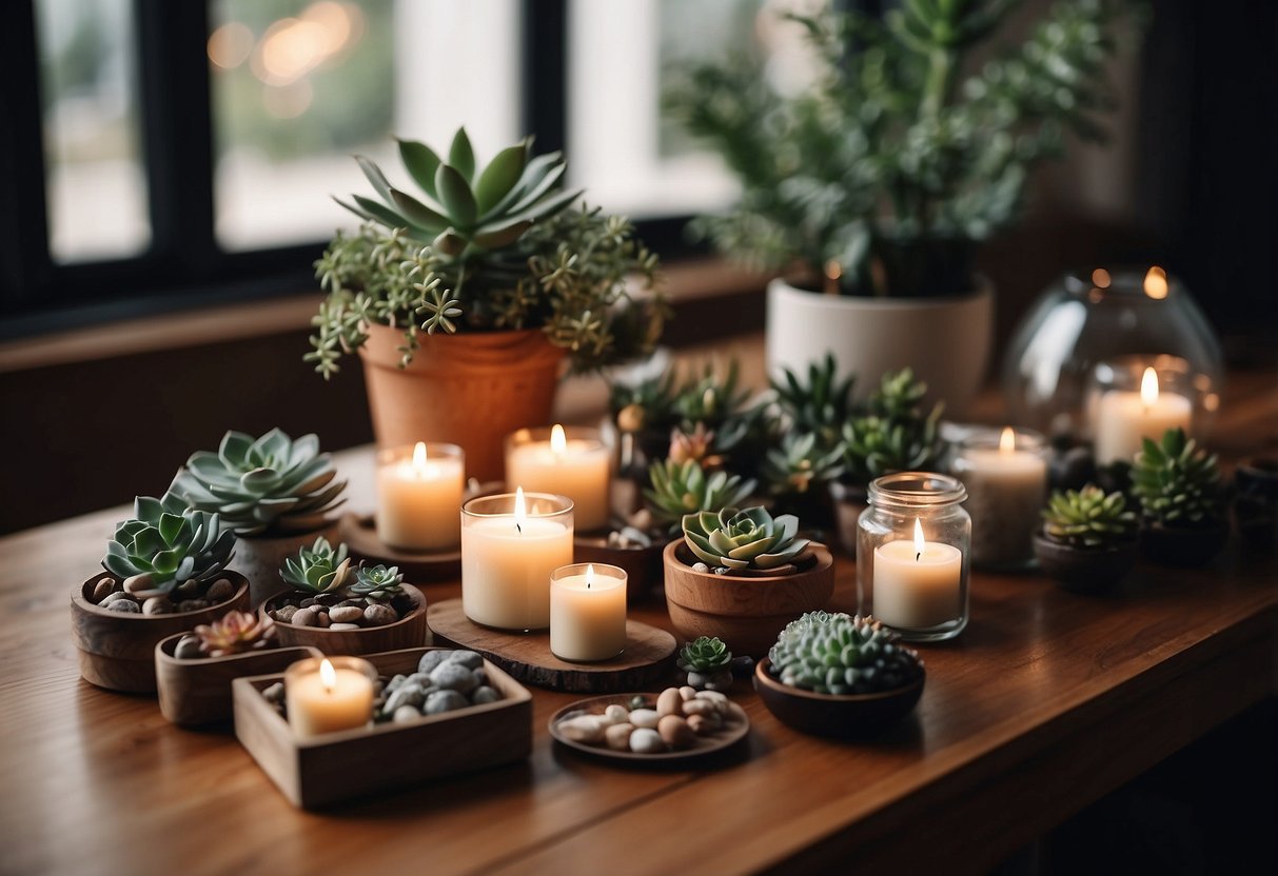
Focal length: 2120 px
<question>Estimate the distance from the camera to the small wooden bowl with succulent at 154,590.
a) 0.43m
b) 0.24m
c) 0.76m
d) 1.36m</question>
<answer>d)</answer>
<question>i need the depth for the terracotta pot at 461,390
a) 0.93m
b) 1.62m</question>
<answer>b)</answer>
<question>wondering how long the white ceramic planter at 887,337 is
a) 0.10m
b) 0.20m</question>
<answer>b)</answer>
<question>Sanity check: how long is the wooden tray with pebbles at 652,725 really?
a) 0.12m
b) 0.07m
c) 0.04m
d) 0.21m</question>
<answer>a)</answer>
